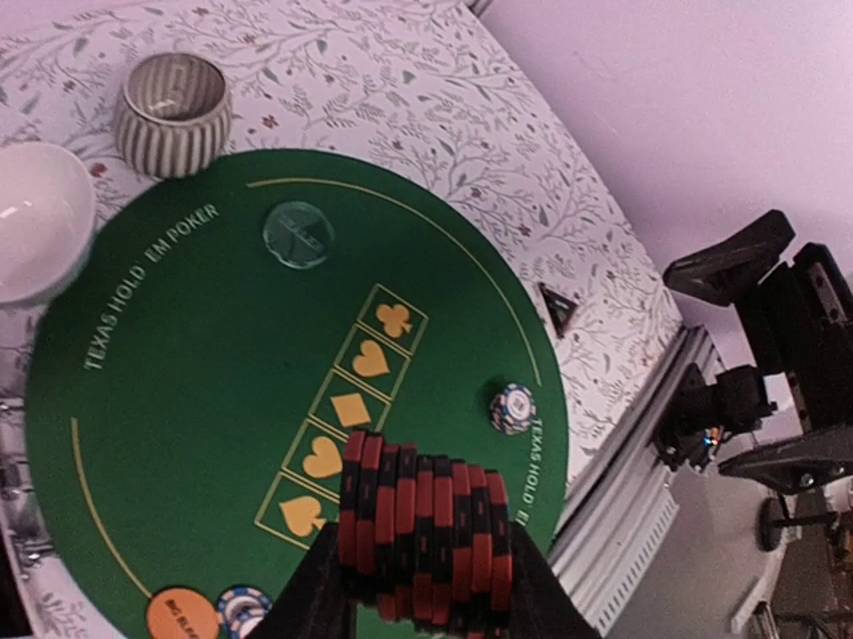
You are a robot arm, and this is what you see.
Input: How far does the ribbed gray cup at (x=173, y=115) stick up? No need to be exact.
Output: 8 cm
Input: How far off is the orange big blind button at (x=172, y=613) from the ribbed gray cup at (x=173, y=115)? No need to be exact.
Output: 38 cm
